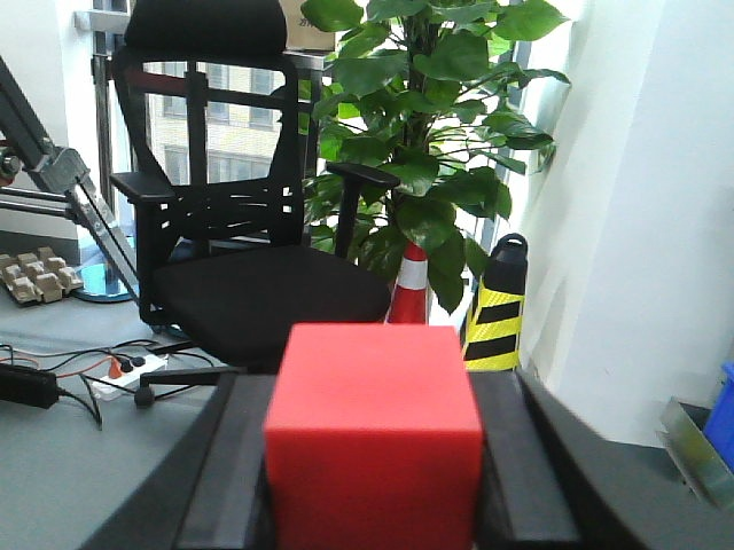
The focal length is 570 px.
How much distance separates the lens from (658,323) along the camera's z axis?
1331mm

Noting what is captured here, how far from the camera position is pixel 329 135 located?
1.907 m

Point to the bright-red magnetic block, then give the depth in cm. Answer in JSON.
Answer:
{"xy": [373, 430], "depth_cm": 7.8}

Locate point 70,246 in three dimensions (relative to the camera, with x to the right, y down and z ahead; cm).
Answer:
(-121.1, -3.1, 233.8)

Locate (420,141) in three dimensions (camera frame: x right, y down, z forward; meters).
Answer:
(0.166, -0.345, 1.720)

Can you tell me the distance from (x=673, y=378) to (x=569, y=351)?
0.823ft

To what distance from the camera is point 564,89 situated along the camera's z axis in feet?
5.545

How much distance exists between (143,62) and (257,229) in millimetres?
501

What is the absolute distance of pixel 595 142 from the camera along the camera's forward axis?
1.383 m

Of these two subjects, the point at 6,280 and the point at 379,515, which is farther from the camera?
the point at 6,280

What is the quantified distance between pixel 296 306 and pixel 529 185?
3.443ft

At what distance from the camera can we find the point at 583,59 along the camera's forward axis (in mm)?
1561

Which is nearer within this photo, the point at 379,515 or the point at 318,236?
the point at 379,515

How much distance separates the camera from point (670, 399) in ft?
4.146

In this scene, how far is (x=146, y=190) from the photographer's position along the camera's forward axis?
113.9 centimetres

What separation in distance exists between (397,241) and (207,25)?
0.777 m

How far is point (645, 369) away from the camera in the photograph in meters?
1.374

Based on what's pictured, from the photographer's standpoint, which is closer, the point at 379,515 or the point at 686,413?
the point at 379,515
